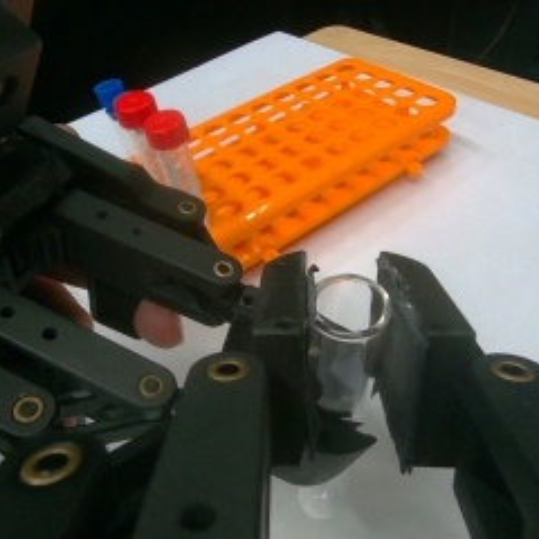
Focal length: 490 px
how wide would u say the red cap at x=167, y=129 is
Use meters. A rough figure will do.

0.02 meters

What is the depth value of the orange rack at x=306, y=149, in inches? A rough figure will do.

13 inches

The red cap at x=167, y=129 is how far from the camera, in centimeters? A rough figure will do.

23 centimeters

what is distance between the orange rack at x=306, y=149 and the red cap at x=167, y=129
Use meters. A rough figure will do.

0.13 meters

